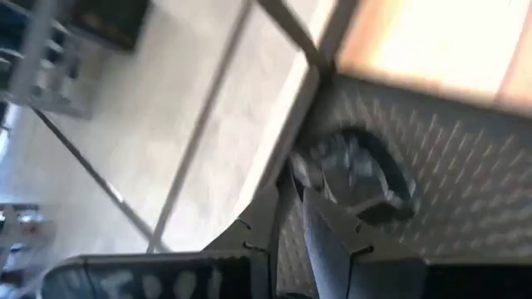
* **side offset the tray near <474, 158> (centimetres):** right 13.7
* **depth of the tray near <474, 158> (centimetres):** 19.1
